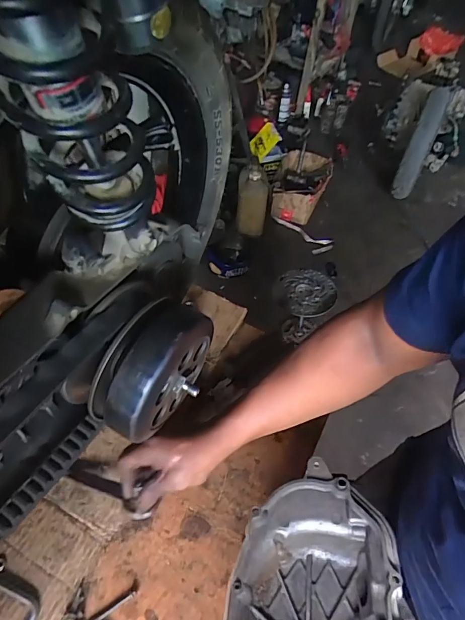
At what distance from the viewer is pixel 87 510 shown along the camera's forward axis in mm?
507

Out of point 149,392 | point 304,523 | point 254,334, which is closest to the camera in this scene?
point 149,392

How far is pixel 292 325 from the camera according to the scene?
1529 millimetres

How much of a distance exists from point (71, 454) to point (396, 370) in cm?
33.0

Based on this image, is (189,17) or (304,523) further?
(304,523)

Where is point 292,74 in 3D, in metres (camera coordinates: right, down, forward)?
(0.354, -1.396, 2.379)

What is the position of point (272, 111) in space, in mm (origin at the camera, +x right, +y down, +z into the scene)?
(252, -1250, 2524)

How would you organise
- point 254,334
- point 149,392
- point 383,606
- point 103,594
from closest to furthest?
point 149,392 < point 383,606 < point 103,594 < point 254,334

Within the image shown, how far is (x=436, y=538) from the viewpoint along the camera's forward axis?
1.021 feet

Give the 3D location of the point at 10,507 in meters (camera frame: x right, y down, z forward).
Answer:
(-0.171, 0.152, 0.309)

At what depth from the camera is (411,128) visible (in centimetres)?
199.0

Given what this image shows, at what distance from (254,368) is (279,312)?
820mm

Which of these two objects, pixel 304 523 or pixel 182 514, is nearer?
pixel 304 523

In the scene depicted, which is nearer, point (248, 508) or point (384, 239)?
point (248, 508)

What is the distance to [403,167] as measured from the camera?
1.813 metres

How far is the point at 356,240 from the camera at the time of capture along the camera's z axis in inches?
75.00

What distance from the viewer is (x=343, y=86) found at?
8.337 ft

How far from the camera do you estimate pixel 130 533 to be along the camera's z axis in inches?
19.50

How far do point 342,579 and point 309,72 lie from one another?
2617mm

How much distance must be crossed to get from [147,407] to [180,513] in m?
0.285

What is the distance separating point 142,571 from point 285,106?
2586mm

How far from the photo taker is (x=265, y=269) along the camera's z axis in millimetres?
1732

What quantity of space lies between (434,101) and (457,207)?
56.8 cm
